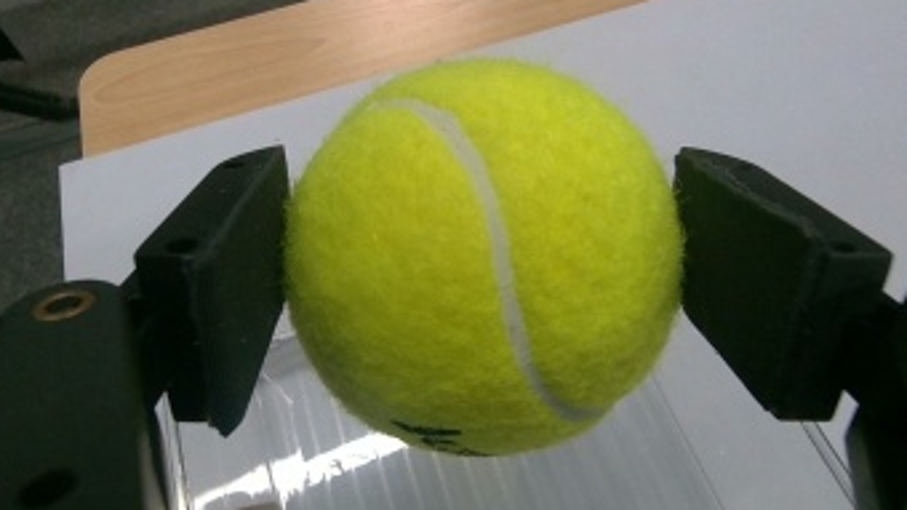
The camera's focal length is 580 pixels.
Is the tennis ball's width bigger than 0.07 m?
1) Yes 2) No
2) No
